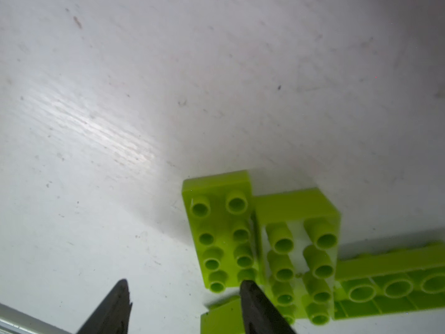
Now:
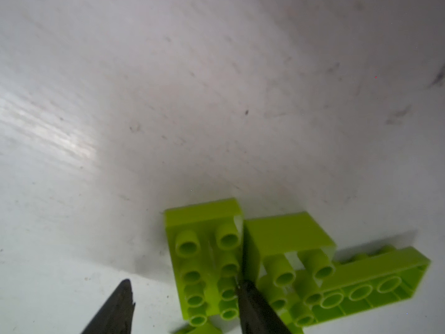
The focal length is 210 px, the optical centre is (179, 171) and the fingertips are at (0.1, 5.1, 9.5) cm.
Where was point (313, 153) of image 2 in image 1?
[347, 127]
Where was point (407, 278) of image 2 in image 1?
out of view
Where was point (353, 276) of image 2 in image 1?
[385, 267]
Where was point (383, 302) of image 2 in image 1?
[432, 304]
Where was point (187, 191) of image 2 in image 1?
[223, 161]
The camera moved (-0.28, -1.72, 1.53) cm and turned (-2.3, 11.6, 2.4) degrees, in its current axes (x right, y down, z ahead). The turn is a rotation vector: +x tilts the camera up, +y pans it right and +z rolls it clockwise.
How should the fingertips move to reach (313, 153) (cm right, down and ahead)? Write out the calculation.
In image 1: (347, 127)
Lens distortion: small
With the camera's turn undone = (347, 127) rotated by (2.3, -11.6, -2.4) degrees = (286, 119)
Shift in y = 119 - 153 = -34 px
Pixels from centre = 119 - 171 = -52 px
Depth = (focal length * move down - pixels from centre * move ahead) / shift = (210 * (-1.72) - (-52) * 1.53) / (-34) = (-361.2 - (-79.56)) / (-34) = -281.64 / (-34) = 8.3 cm
Right of the camera = (x - centre x) * depth / focal length = (313 - 179) * 8.3 / 210 = 5.3 cm
Down from the camera = (y - centre y) * depth / focal length = (153 - 171) * 8.3 / 210 = -0.7 cm
From the fingertips = (right, down, depth) - fingertips = (5.3, -0.7, 8.3) - (0.1, 5.1, 9.5) = (5.2, -5.8, -1.2) cm
Is that point where the fingertips would close? no
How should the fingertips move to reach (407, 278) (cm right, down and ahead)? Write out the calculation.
In image 1: out of view, so can't triangulate
Depth by eye: about 11.3 cm
Right of the camera: about 12.3 cm
Down from the camera: about 5.4 cm
From the fingertips = (right, down, depth) - fingertips = (12.3, 5.4, 11.3) - (0.1, 5.1, 9.5) = (12.2, 0.3, 1.8) cm
Is that point where the fingertips would close? no
